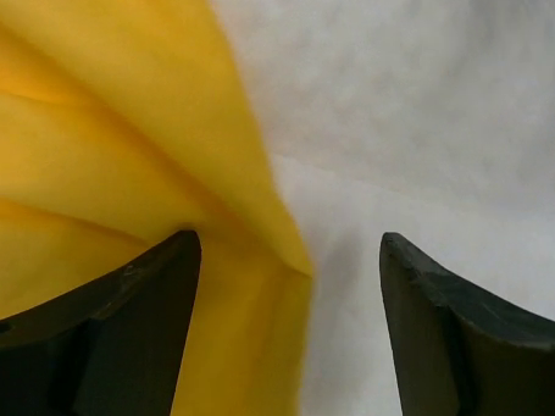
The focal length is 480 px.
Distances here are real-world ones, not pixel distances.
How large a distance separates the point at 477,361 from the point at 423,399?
0.117 feet

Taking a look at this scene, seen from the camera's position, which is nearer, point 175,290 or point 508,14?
point 175,290

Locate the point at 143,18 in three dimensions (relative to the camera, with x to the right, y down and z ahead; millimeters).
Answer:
(-37, -53, 130)

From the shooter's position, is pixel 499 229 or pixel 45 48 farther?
pixel 499 229

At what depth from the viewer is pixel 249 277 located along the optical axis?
0.505 feet

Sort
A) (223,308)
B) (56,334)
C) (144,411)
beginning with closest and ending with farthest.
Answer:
1. (56,334)
2. (144,411)
3. (223,308)

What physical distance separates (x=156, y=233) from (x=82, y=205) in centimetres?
2.2

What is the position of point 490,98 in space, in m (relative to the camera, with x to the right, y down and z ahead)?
(0.085, -0.044, 0.177)

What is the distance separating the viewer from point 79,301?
3.55 inches

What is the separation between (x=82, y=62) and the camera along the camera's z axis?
0.123 metres

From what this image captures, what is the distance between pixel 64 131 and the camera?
0.417 feet

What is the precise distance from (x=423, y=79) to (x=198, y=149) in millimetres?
87

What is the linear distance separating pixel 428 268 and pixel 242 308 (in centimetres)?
6.7

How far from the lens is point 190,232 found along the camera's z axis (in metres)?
0.143

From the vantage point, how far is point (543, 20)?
7.30 inches

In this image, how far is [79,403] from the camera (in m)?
0.075

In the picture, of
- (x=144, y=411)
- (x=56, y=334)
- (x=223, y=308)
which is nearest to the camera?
(x=56, y=334)

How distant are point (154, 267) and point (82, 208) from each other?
0.106ft

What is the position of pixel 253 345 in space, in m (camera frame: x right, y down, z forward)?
(-0.008, 0.044, 0.152)

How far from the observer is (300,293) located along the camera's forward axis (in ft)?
0.514

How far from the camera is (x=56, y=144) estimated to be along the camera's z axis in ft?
0.412

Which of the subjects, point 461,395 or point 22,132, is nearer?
point 461,395

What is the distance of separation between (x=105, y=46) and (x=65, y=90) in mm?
17
